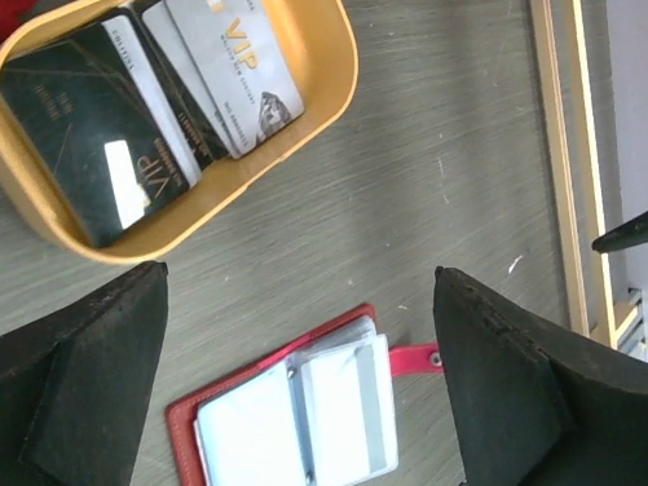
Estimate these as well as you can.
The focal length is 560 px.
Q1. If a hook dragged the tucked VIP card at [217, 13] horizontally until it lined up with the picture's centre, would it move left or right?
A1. Right

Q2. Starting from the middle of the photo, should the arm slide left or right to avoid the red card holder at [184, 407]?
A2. Right

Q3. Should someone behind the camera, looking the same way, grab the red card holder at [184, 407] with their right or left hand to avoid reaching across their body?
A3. Left

